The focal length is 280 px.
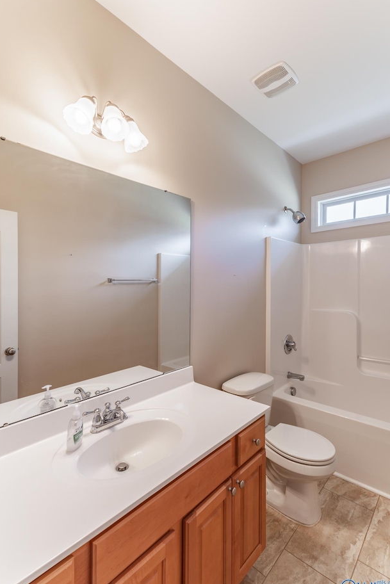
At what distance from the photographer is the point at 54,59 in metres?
1.13

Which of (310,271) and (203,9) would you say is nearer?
(203,9)

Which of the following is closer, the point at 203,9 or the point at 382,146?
the point at 203,9

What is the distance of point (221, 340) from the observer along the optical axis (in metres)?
1.94

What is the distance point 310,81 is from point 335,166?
119 centimetres

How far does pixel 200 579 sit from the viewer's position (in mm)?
945

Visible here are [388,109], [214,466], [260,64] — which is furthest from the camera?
[388,109]

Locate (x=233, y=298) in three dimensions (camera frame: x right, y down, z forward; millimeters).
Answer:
(284, 50, 2031)

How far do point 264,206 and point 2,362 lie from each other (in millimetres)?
2120

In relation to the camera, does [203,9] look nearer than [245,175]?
Yes

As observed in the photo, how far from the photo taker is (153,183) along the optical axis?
4.95 feet

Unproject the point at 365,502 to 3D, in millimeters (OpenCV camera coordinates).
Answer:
(1116, 1382, 1793)

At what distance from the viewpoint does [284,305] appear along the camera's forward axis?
2.58 metres

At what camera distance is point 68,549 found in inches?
23.3

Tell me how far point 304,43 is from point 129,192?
1.27 m

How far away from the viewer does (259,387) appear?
188cm

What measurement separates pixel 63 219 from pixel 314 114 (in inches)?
80.8

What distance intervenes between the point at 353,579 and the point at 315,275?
7.33ft

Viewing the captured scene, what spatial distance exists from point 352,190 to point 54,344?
9.31ft

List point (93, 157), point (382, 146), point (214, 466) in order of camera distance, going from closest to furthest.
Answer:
point (214, 466), point (93, 157), point (382, 146)

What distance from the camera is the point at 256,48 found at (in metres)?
1.54

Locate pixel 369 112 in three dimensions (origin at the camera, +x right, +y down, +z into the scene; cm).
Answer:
(132, -136, 209)

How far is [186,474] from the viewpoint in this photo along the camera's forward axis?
0.90 meters
